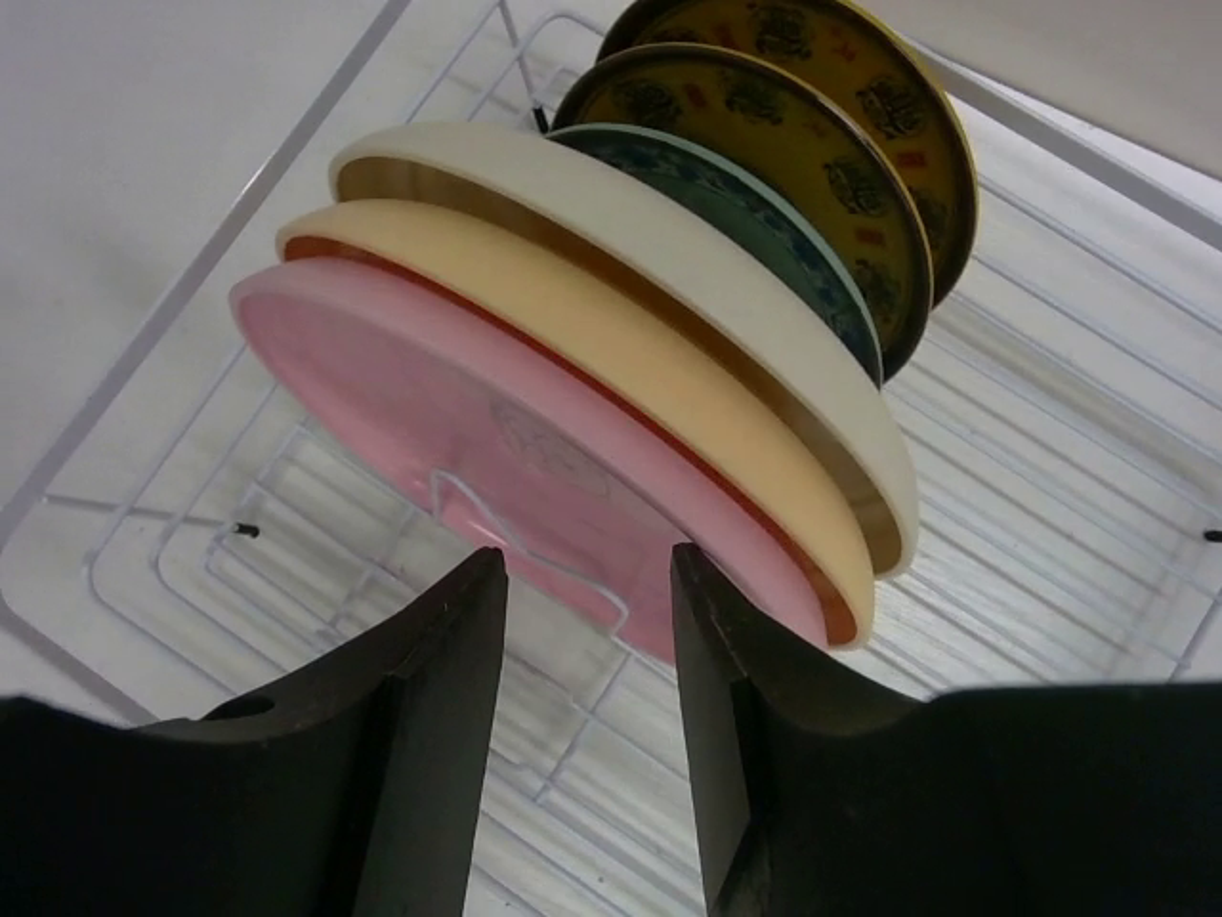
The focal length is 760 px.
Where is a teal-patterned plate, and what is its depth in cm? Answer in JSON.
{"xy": [764, 220], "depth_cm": 19.5}
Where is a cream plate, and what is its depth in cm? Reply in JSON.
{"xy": [631, 251], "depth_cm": 13.9}
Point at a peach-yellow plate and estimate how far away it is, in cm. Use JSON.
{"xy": [631, 407], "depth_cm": 14.1}
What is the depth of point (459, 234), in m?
0.149
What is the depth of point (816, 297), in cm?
19.8
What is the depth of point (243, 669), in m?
0.328
